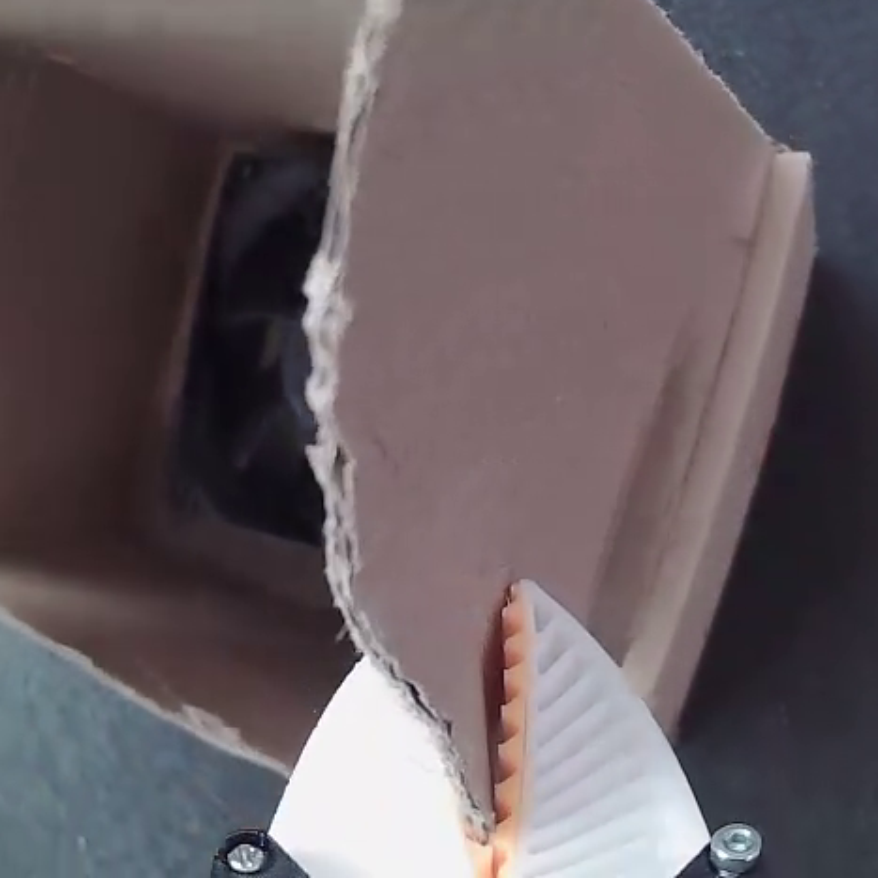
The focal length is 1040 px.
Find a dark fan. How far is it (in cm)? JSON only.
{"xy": [249, 427], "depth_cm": 26.9}
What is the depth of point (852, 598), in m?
0.226
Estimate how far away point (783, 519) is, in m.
0.232
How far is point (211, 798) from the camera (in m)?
0.283
